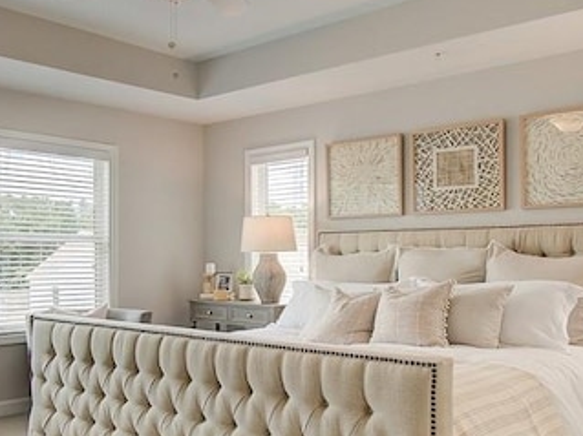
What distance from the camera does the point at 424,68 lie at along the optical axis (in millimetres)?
4753

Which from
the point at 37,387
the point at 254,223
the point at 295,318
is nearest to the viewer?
the point at 37,387

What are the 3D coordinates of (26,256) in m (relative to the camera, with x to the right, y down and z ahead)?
(-2.09, 0.30, 5.26)

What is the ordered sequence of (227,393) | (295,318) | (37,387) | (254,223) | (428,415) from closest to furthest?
(428,415) → (227,393) → (37,387) → (295,318) → (254,223)

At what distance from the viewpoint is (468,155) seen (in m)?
4.79

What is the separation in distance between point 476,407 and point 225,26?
10.9 feet

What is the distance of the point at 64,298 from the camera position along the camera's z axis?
548 centimetres

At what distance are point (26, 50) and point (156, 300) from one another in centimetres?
252

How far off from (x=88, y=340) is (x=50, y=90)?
2657mm

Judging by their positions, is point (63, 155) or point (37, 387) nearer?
point (37, 387)

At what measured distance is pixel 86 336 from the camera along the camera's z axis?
10.6ft

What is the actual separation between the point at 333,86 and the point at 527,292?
2287 mm

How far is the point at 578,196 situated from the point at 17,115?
4019 mm

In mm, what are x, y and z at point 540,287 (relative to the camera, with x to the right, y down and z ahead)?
(1311, 373, 3659)

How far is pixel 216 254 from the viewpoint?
6.39m

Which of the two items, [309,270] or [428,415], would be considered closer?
[428,415]

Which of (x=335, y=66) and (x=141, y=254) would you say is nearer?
(x=335, y=66)

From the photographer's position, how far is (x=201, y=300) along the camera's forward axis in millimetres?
5826

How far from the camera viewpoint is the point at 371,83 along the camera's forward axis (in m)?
5.12

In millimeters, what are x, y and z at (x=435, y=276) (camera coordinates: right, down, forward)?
(924, 382, 4419)

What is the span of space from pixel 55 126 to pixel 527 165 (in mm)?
3547

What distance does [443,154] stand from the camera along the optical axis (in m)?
4.92

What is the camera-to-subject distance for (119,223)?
5.83 metres
